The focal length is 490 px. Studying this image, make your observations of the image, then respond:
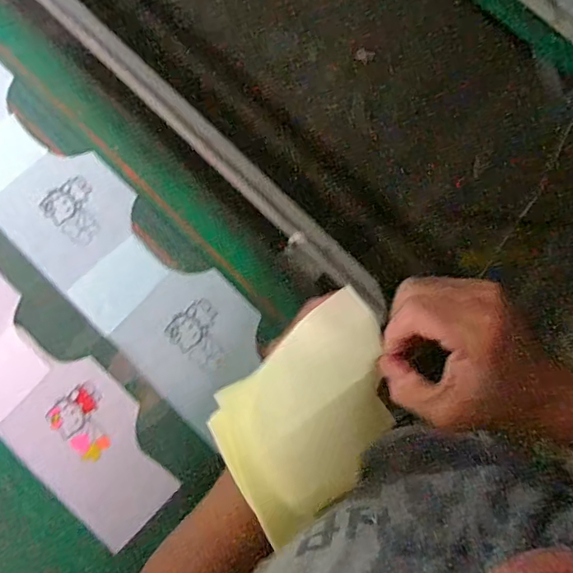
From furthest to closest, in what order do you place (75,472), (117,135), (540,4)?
(540,4)
(117,135)
(75,472)

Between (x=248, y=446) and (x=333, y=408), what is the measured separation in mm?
83

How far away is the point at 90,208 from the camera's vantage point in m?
0.642

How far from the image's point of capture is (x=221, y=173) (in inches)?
25.59

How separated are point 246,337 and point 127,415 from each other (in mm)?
173

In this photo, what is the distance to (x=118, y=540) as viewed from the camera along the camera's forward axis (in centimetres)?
58.1

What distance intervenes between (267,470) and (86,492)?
1.010 ft

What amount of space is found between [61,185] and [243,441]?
43.7 centimetres

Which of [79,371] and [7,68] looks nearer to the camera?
[79,371]

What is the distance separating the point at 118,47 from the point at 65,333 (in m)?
0.403

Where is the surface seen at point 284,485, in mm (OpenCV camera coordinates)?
(-2, 157, 389)

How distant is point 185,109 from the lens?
2.213 ft

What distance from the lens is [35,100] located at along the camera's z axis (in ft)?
2.183

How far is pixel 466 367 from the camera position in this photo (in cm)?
31.0

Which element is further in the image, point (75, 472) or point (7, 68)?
point (7, 68)

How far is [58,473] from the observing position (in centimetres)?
58.7

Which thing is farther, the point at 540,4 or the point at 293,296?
the point at 540,4

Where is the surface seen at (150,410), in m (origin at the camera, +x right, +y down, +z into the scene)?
(-0.168, 0.153, 0.608)

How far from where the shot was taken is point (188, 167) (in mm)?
653

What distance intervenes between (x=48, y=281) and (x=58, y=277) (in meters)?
0.013

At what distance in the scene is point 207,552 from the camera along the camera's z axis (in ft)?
1.468

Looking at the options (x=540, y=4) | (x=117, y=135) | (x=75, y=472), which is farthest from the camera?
(x=540, y=4)

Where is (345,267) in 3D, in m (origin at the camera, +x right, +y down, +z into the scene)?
(0.076, -0.024, 0.640)
